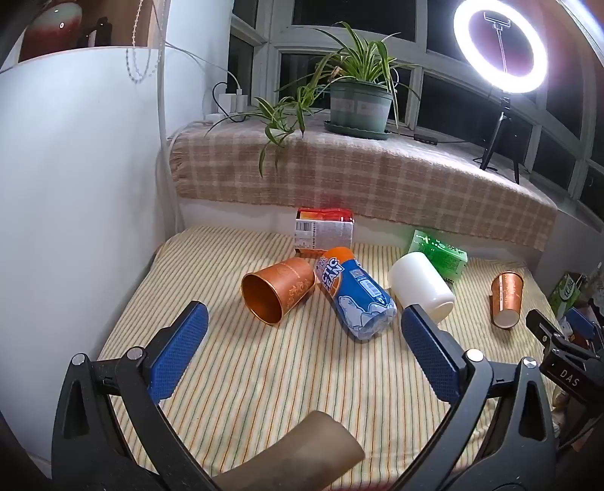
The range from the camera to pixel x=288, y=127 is 34 cm.
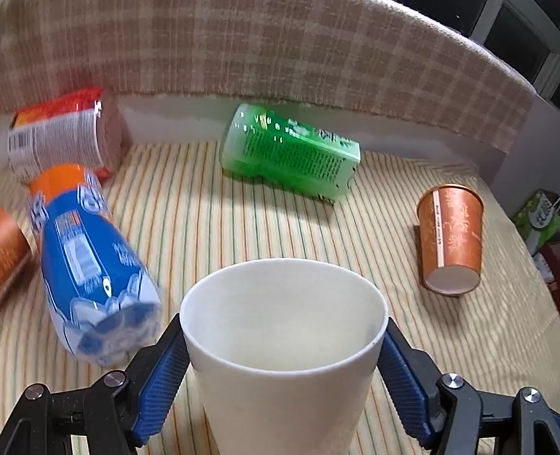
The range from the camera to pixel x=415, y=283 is 25 cm.
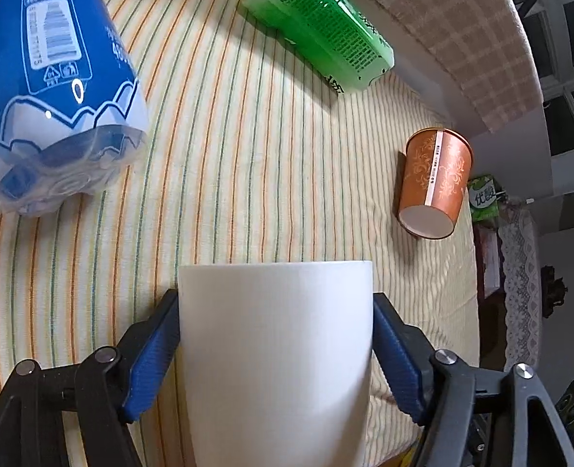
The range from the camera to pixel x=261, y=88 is 18 cm.
